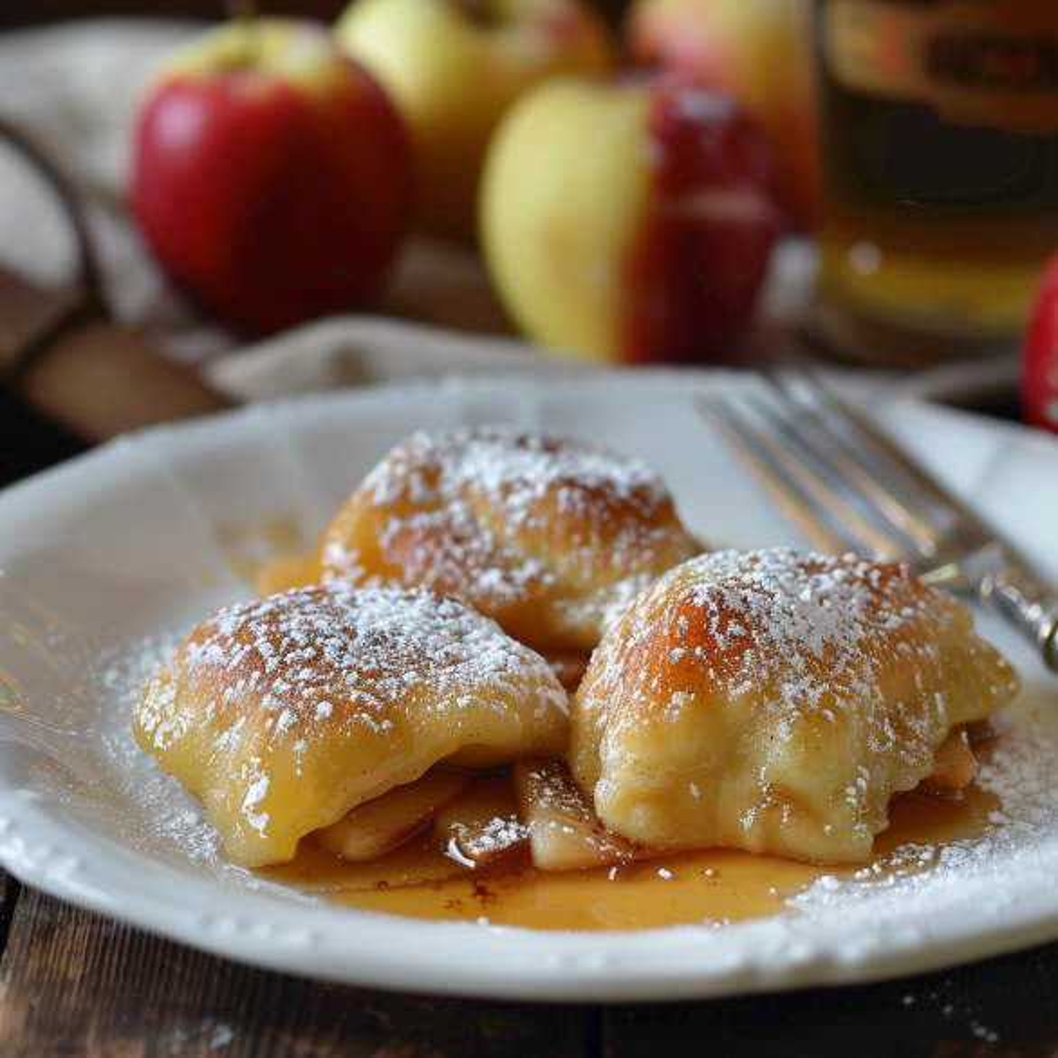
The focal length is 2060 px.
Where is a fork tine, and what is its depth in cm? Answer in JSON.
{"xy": [880, 455], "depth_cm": 42.2}
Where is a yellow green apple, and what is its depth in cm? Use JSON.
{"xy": [629, 217], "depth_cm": 50.9}
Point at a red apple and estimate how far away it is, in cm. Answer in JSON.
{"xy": [269, 174], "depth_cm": 52.6}
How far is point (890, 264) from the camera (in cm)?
51.1
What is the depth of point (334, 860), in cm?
30.4
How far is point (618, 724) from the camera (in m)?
0.307
